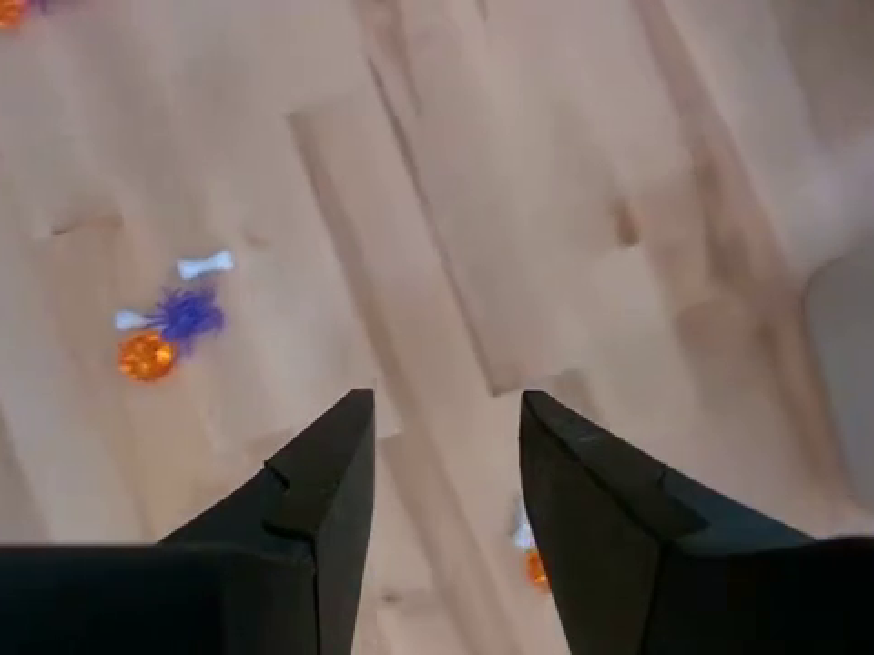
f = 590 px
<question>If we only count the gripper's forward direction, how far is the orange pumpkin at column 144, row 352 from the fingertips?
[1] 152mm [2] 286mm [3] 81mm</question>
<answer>[1] 152mm</answer>
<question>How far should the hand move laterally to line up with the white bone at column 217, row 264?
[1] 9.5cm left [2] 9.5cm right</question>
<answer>[1] 9.5cm left</answer>
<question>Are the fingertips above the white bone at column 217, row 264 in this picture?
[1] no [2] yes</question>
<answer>[1] no</answer>
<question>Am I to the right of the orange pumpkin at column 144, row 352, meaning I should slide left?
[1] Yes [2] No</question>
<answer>[1] Yes</answer>
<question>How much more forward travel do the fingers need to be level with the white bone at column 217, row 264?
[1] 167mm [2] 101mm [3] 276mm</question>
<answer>[1] 167mm</answer>
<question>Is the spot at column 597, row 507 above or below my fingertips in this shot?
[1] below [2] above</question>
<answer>[1] below</answer>
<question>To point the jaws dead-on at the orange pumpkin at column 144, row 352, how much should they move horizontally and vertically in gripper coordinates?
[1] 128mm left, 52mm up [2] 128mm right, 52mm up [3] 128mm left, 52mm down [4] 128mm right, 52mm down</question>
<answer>[3] 128mm left, 52mm down</answer>
